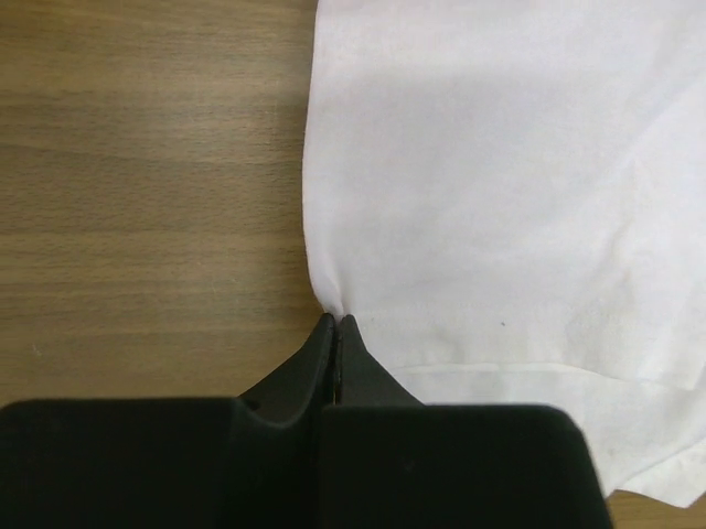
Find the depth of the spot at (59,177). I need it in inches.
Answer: 6.1
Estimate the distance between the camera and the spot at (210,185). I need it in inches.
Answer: 6.3
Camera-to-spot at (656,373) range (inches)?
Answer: 7.6
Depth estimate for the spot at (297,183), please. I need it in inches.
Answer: 6.4
